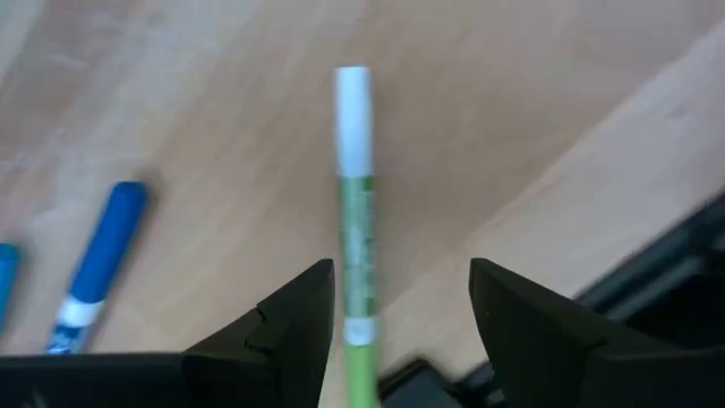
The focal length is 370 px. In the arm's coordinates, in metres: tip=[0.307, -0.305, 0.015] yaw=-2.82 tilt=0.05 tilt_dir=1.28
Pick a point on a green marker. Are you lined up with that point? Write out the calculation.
Green marker: pixel (358, 227)
Spot straight below the gripper: (396, 240)
Error right in the image ≈ -0.013 m
Error up in the image ≈ 0.009 m
Image right, in the arm's axes = (cos(yaw), sin(yaw)) = (cos(-2.82), sin(-2.82)) = (-0.949, -0.316)
Image up, in the arm's axes = (-sin(yaw), cos(yaw)) = (0.316, -0.949)
Move = error right * image right + error up * image up = -0.013 * (-0.949, -0.316) + 0.009 * (0.316, -0.949) = (0.015, -0.004) m
Goal = tip + move = (0.307, -0.305) + (0.015, -0.004) = (0.322, -0.309) m
Length of the move = sqrt(0.015^2 + (-0.004)^2) = 0.016 m
Lined up (within 0.02 m)? 0.016 < 0.02, so yes
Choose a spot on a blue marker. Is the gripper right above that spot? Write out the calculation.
Blue marker: pixel (96, 266)
Spot straight below the gripper: (396, 240)
Error right in the image ≈ -0.105 m
Error up in the image ≈ -0.007 m
Image right, in the arm's axes = (cos(yaw), sin(yaw)) = (cos(-2.82), sin(-2.82)) = (-0.949, -0.316)
Image up, in the arm's axes = (-sin(yaw), cos(yaw)) = (0.316, -0.949)
Move = error right * image right + error up * image up = -0.105 * (-0.949, -0.316) + (-0.007) * (0.316, -0.949) = (0.097, 0.040) m
Goal = tip + move = (0.307, -0.305) + (0.097, 0.040) = (0.404, -0.265) m
Length of the move = sqrt(0.097^2 + 0.040^2) = 0.105 m
Lined up (within 0.02 m)? 0.105 >= 0.02, so no
